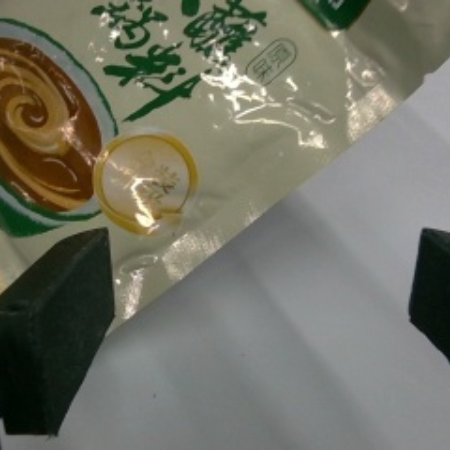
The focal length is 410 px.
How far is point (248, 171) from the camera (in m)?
0.12
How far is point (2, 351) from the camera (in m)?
0.06
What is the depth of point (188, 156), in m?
0.12
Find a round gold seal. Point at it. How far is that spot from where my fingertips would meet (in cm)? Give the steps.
Where the fingertips would meet: pixel (260, 248), depth: about 11.2 cm
Round gold seal: pixel (145, 184), depth: about 12.4 cm
Forward = object depth - fingertip depth = 12.4 - 11.2 = 1.2 cm
Right of the fingertips: about -3.4 cm
Down from the fingertips: about -1.9 cm
Distance = sqrt(forward^2 + right^2 + down^2) = sqrt(1.2^2 + (-3.4)^2 + (-1.9)^2) = 4.1 cm
